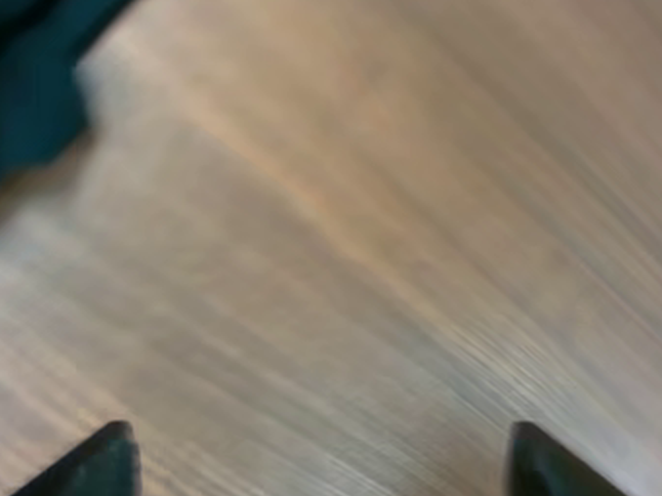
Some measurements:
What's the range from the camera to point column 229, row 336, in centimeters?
It's 30.7 cm away.
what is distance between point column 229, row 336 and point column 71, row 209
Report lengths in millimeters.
About 93 mm apart.
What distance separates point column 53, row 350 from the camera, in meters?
That's 0.273 m.
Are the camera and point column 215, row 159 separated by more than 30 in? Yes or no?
No
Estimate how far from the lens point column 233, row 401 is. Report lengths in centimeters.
That's 30.8 cm.
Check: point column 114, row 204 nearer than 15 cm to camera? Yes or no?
No
